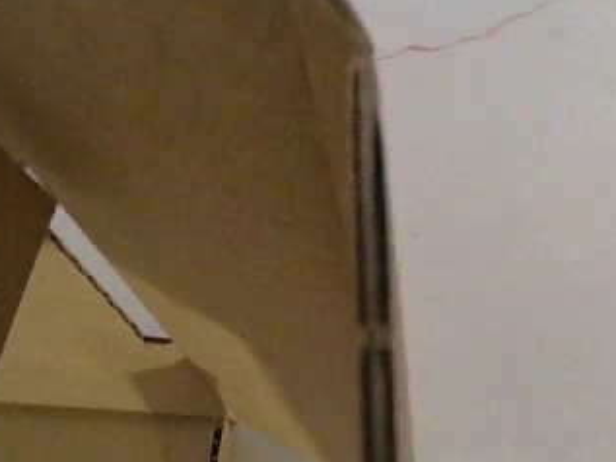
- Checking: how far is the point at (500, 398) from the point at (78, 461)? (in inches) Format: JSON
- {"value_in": 4.3}
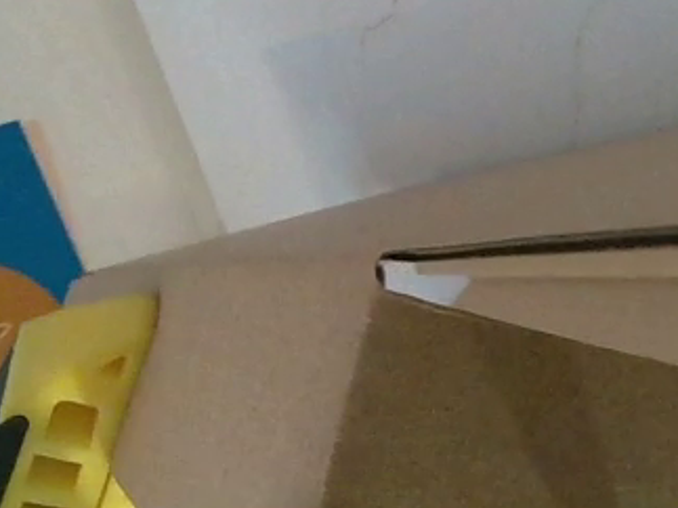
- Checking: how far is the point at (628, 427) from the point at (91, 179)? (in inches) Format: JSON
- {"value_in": 30.5}
